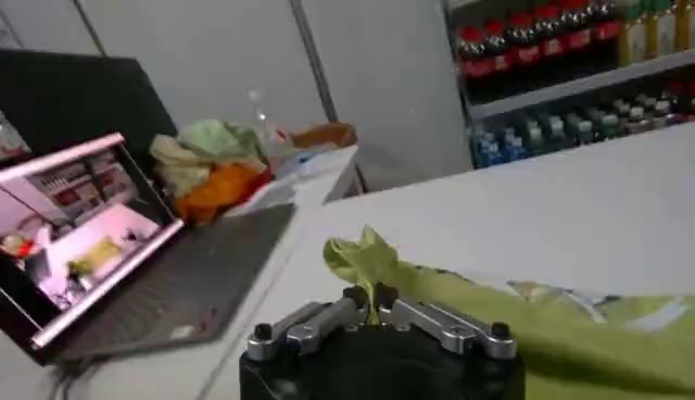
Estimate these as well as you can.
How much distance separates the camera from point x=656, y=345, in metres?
0.222 m
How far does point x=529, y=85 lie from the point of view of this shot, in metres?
1.169 m
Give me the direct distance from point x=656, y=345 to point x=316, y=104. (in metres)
1.822 m
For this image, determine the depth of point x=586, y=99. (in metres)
1.317 m
